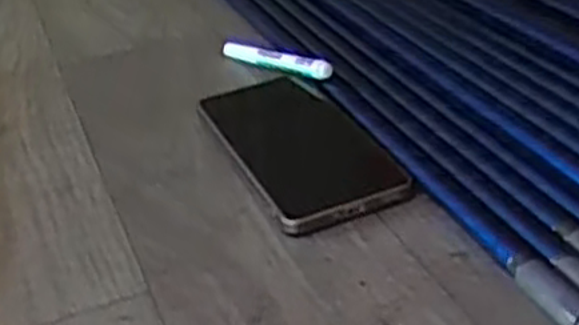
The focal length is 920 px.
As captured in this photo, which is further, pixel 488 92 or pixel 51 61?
pixel 51 61

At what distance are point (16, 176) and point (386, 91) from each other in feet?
0.78

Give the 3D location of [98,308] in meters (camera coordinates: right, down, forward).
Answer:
(-0.091, 0.070, 0.441)

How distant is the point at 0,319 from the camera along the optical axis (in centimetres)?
44.0

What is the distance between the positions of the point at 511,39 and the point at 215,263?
26.4 centimetres

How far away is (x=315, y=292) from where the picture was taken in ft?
1.42

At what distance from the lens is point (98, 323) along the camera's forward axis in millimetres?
432

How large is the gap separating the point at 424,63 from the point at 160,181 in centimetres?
19.1

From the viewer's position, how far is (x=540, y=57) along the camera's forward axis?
565mm

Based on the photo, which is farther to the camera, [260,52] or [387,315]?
[260,52]

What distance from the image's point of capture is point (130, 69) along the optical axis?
2.210ft

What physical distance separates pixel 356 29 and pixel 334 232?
9.32 inches

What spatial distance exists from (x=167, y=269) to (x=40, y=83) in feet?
0.89

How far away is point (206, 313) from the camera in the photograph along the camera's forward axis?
429 mm

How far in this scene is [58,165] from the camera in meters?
0.57

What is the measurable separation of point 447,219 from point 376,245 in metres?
0.04

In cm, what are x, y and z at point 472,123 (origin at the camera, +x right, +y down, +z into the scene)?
(10.6, -2.3, 52.8)

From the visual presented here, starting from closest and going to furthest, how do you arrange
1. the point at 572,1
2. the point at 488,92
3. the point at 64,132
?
1. the point at 488,92
2. the point at 64,132
3. the point at 572,1

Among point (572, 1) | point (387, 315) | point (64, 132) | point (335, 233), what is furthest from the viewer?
point (572, 1)

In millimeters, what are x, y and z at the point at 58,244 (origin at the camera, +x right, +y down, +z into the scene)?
(-123, 43, 489)

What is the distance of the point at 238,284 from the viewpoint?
17.61 inches

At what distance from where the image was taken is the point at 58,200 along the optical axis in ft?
1.74

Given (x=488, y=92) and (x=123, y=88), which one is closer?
(x=488, y=92)
